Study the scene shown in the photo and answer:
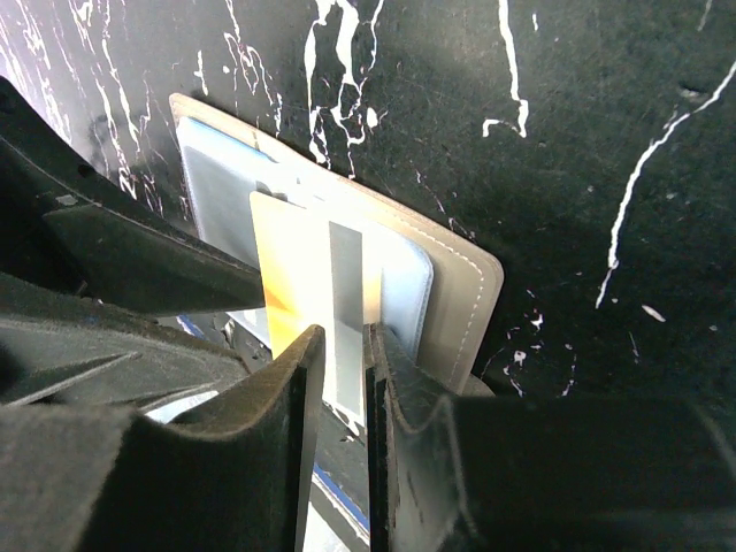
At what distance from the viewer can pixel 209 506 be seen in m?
0.052

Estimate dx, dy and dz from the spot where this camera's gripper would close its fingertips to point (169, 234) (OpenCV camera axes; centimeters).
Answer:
(-6.7, -3.4, 2.0)

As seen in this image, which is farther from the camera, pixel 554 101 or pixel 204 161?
pixel 204 161

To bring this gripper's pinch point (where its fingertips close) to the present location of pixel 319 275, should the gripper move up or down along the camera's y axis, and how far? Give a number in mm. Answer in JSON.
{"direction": "up", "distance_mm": 18}

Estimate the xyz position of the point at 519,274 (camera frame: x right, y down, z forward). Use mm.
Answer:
(35, -1, 105)

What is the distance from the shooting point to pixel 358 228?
133mm

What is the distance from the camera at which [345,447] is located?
23.1 centimetres

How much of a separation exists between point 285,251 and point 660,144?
11.3 cm

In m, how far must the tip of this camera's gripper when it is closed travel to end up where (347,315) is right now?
0.007

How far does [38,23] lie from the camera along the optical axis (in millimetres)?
297

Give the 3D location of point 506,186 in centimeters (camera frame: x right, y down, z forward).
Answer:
(3.0, -2.0, 9.8)

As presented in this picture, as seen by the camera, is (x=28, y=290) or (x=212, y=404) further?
(x=28, y=290)

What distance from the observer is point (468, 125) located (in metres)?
0.099

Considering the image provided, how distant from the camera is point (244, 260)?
0.638 ft

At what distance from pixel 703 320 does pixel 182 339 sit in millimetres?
138

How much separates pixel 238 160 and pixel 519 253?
0.106m

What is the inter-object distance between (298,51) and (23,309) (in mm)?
107

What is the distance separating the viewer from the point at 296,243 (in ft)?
0.496

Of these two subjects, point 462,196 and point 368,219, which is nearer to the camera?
point 462,196

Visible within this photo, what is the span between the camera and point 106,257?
17.2 centimetres

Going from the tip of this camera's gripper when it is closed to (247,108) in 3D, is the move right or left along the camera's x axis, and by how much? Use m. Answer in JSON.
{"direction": "left", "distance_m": 0.035}

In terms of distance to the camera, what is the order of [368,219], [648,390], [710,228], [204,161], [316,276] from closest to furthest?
[710,228] → [648,390] → [368,219] → [316,276] → [204,161]

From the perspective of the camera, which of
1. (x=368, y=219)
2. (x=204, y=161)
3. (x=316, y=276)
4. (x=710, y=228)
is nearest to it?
(x=710, y=228)

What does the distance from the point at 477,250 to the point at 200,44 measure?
0.129 m

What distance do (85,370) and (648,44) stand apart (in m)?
0.165

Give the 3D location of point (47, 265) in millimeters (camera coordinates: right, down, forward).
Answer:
(-122, -6, 171)

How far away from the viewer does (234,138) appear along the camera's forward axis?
0.545 ft
